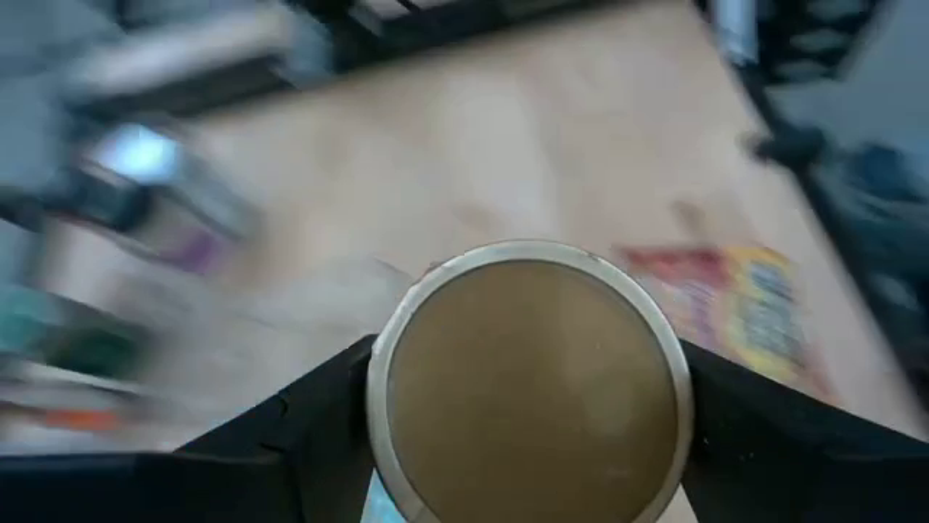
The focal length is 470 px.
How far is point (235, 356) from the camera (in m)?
0.40
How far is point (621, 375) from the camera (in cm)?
7.7
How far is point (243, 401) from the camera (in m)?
0.38
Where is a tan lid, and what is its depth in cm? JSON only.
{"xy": [530, 392], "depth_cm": 7.7}
